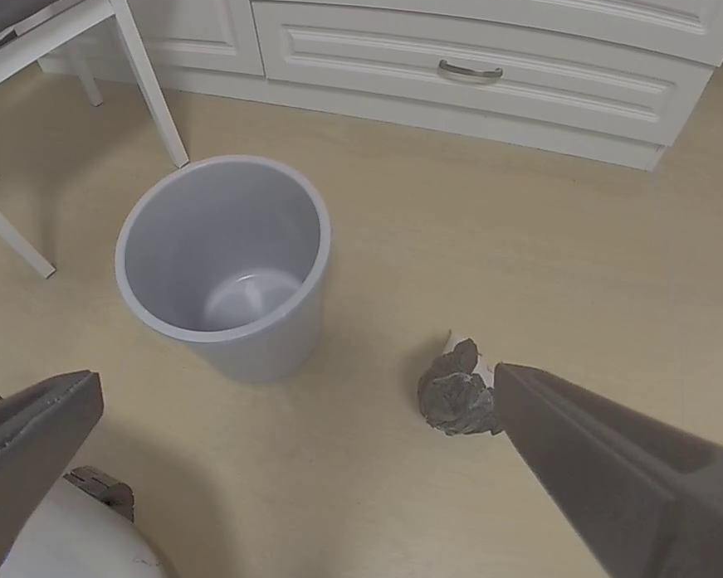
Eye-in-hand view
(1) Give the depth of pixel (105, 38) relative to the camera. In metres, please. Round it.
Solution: Approximately 0.77 m.
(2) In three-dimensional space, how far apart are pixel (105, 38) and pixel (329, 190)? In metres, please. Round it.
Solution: It's about 0.67 m.
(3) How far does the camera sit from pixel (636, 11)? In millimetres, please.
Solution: Close to 486 mm.
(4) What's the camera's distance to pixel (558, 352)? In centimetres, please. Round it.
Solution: Its depth is about 62 cm.
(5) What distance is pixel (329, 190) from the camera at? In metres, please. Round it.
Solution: It's roughly 0.75 m from the lens.
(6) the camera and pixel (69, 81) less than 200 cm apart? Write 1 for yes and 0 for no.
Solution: 1
